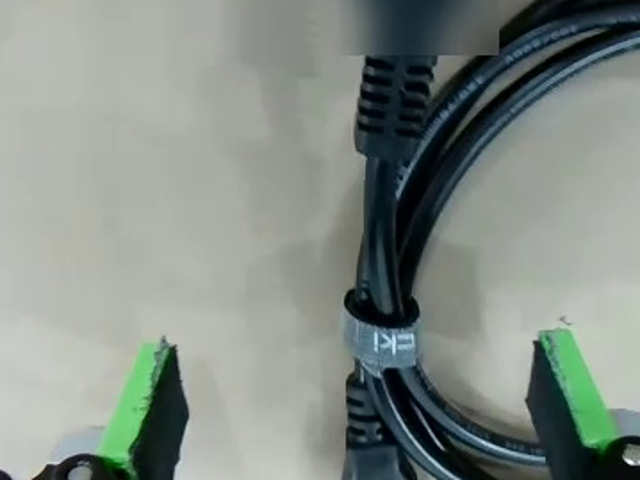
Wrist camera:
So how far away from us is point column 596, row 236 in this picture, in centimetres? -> 15.1 centimetres.
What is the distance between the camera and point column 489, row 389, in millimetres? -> 165 millimetres.
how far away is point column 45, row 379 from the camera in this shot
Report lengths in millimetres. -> 170 millimetres.
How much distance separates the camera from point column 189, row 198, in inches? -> 6.0 inches.
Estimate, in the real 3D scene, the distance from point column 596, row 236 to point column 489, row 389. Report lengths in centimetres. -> 4.9 centimetres.
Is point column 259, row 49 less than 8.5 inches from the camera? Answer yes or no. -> Yes.
